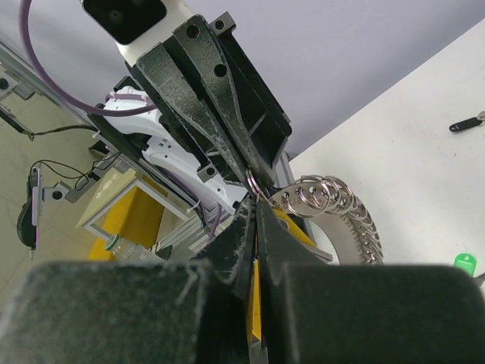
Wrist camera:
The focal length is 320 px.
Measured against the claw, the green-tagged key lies right.
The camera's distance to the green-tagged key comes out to 39.4 cm.
